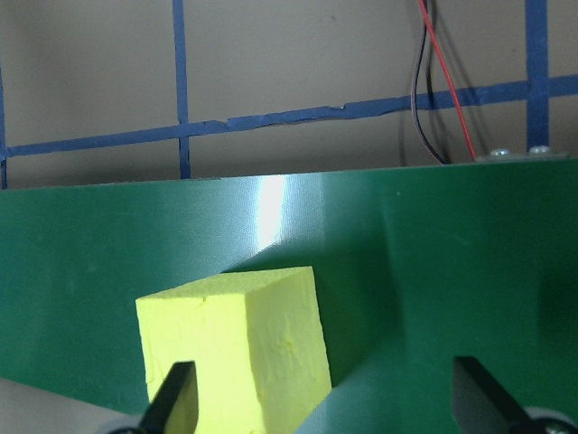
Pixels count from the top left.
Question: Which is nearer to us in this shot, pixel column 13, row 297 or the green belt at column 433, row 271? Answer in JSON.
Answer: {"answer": "green belt at column 433, row 271"}

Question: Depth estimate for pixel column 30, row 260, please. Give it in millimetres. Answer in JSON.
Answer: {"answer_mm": 308}

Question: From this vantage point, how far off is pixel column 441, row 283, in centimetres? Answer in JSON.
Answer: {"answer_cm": 18.1}

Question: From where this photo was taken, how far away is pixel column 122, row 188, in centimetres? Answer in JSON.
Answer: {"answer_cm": 26.3}

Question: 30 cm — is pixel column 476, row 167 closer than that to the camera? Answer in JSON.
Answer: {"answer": true}

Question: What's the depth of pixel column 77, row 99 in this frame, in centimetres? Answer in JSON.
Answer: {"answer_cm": 37.5}

